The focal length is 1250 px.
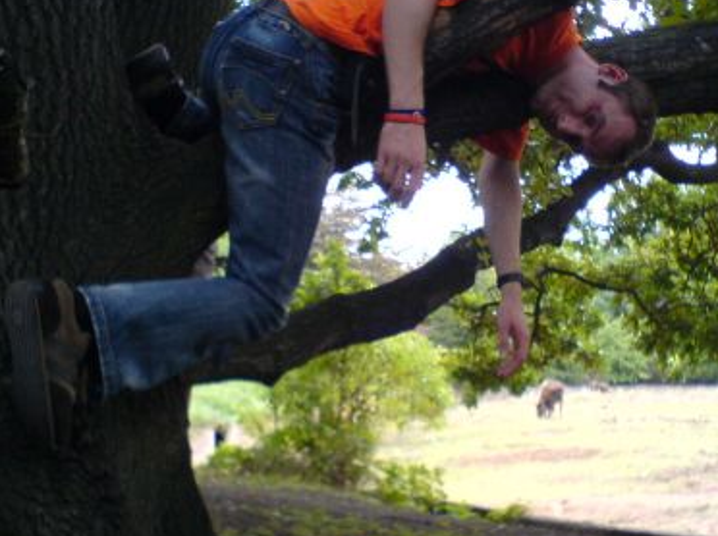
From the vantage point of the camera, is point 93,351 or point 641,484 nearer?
point 93,351

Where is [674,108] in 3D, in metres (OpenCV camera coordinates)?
(1.21, -0.61, 4.76)

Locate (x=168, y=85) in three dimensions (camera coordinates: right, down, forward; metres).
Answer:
(-0.61, -0.59, 4.07)

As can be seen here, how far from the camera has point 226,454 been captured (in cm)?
1283

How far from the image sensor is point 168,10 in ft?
15.5

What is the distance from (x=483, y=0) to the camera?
386 centimetres

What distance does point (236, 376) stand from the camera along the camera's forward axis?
627cm

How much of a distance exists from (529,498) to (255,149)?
9389mm

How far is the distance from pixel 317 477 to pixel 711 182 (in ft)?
20.1

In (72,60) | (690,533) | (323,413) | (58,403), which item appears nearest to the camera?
(58,403)

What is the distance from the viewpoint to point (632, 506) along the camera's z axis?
1173cm

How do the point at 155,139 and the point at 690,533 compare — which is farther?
the point at 690,533

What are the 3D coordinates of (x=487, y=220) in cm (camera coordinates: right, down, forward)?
(47, -17, 456)

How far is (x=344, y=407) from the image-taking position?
1284cm

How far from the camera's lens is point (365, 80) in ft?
12.7

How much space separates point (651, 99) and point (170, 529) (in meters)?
2.26

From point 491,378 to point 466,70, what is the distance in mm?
5285

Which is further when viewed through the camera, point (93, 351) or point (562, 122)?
point (562, 122)

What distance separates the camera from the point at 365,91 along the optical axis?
3.90 metres

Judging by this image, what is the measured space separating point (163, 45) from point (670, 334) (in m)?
5.24

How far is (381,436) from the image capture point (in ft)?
43.1

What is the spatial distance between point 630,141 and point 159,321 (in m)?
1.64

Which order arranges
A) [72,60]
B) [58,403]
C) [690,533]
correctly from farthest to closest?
[690,533], [72,60], [58,403]
